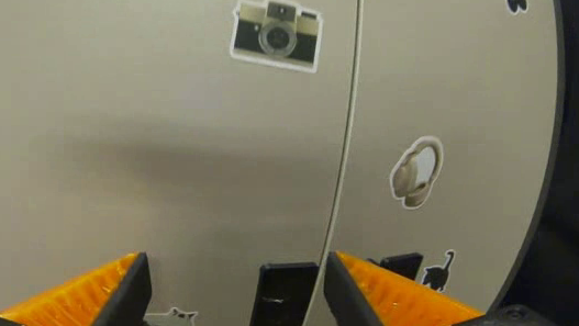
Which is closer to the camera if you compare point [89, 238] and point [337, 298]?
point [337, 298]

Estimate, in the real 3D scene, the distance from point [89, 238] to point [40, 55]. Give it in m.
around 0.115 m

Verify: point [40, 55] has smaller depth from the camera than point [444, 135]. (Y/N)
Y

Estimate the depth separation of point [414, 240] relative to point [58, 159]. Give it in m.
around 0.107 m

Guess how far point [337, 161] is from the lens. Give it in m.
around 0.210 m

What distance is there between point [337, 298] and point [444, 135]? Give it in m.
around 0.160 m

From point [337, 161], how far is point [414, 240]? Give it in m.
around 0.111 m

